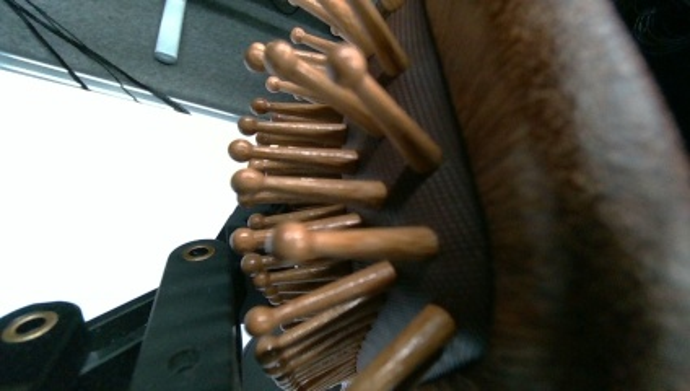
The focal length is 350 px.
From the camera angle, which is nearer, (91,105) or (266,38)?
(91,105)

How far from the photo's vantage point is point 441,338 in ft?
0.183

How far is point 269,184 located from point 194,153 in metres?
0.299

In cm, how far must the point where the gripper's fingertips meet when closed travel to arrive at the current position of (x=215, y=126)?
31.0

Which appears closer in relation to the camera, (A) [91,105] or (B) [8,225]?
(B) [8,225]

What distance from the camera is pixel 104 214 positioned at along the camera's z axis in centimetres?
25.4

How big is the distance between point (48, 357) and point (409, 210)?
0.226ft

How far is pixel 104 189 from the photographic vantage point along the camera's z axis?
26.3 cm

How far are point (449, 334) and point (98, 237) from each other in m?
0.266

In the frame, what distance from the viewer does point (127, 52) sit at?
1.120 m

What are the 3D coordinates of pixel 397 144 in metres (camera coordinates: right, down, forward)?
(0.009, -0.009, 0.063)

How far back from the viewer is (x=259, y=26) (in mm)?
1565

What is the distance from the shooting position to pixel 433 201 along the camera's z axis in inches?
2.42

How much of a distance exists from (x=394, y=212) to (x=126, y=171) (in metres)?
0.287

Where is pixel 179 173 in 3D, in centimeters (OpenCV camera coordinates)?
(-14.7, -2.0, 31.3)

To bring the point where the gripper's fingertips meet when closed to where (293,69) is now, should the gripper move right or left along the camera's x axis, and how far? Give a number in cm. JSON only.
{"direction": "left", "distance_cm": 1.9}

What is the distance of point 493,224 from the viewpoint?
0.051 metres

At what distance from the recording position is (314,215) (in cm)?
8.0

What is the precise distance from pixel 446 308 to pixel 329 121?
0.180ft

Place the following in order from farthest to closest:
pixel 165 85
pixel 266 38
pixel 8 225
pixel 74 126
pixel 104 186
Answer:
pixel 266 38, pixel 165 85, pixel 74 126, pixel 104 186, pixel 8 225

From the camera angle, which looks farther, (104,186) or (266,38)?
(266,38)

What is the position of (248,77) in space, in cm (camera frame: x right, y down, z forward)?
(-37.4, -45.6, 136.0)

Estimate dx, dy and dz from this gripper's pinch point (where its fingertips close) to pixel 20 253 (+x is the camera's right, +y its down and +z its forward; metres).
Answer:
(-0.211, 0.034, 0.105)

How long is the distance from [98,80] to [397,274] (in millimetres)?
1258

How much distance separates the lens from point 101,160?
0.284 meters

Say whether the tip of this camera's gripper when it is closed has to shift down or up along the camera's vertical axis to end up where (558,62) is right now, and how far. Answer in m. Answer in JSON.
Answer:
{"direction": "up", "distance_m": 0.019}

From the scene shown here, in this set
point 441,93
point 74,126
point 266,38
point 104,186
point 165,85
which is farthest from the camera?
point 266,38
